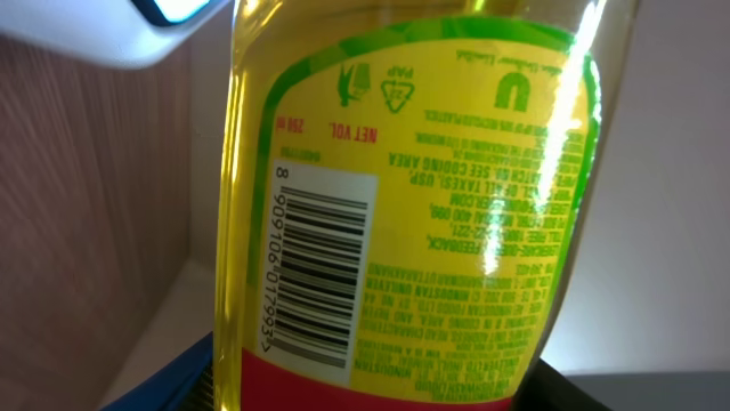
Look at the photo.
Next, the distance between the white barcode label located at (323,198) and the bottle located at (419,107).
Around 1.9 centimeters.
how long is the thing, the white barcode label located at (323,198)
Around 3.2 centimeters.
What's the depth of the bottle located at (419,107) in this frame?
Around 5.1 centimeters.
